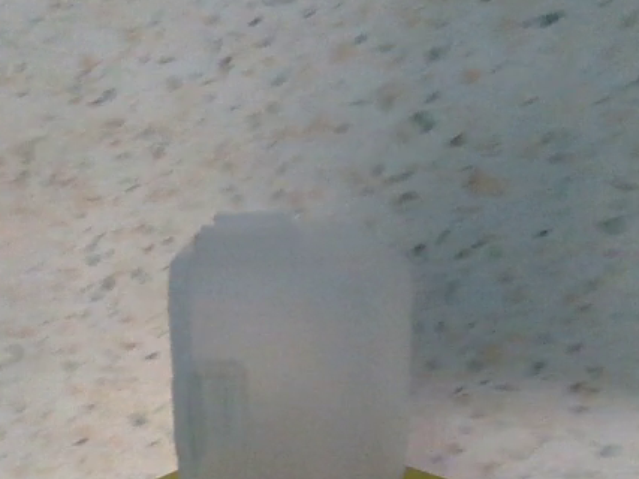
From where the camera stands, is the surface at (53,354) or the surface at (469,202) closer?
The surface at (469,202).
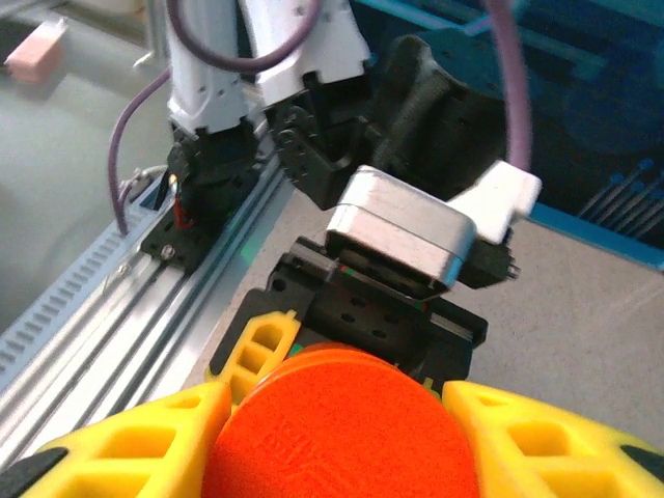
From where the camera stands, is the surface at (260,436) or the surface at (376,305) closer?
The surface at (260,436).
